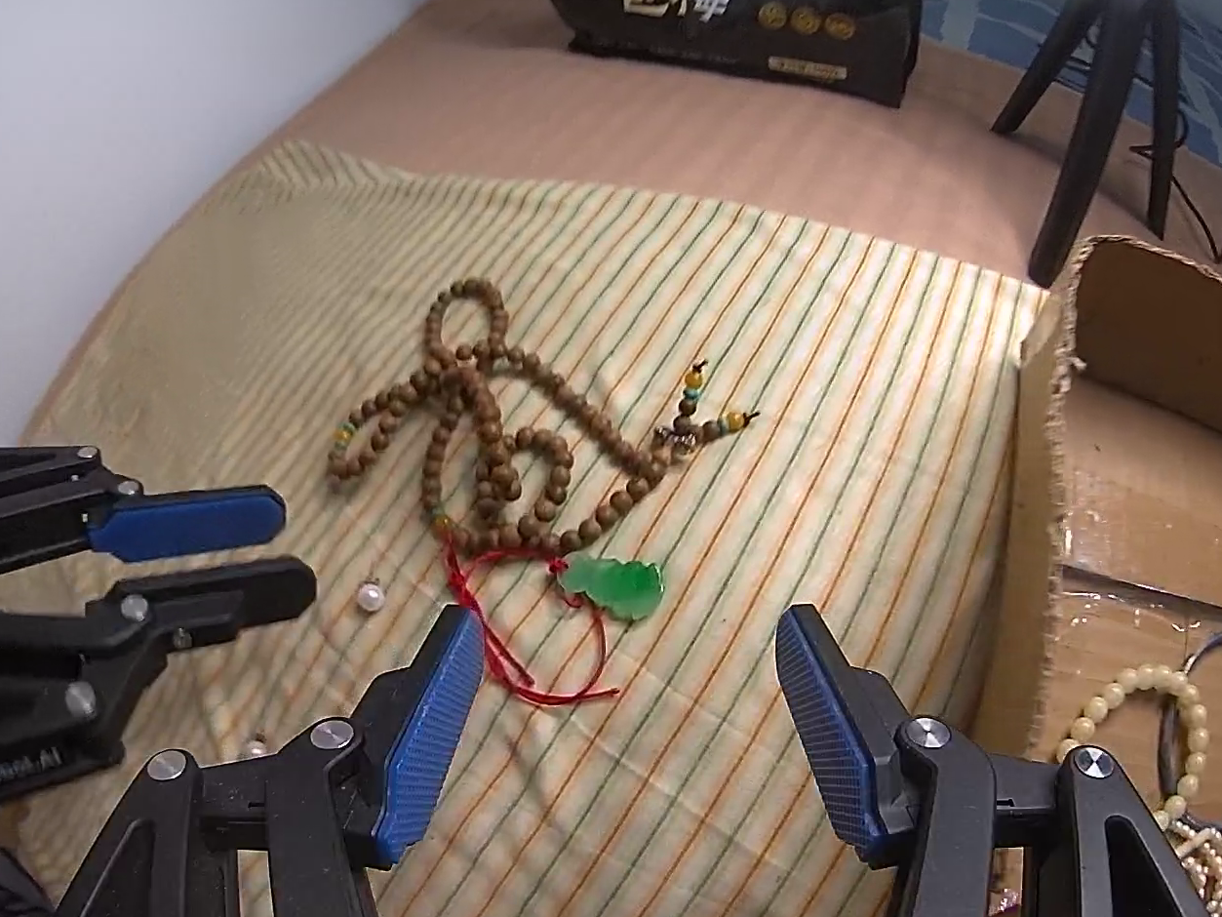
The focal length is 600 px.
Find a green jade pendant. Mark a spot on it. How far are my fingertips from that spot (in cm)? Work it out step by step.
Where the fingertips would meet: at (634, 626), depth: about 12.9 cm
Green jade pendant: at (628, 588), depth: about 16.9 cm
Forward = object depth - fingertip depth = 16.9 - 12.9 = 4.0 cm
Right of the fingertips: about -0.1 cm
Down from the fingertips: about 0.0 cm
Distance = sqrt(forward^2 + right^2 + down^2) = sqrt(4.0^2 + (-0.1)^2 + 0.0^2) = 4.0 cm
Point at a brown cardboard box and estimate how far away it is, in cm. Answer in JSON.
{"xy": [1137, 513], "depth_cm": 14.6}
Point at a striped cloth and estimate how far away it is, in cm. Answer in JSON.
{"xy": [628, 893], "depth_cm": 12.9}
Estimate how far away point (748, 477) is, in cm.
18.2
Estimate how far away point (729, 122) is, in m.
0.28
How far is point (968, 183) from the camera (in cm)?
24.2
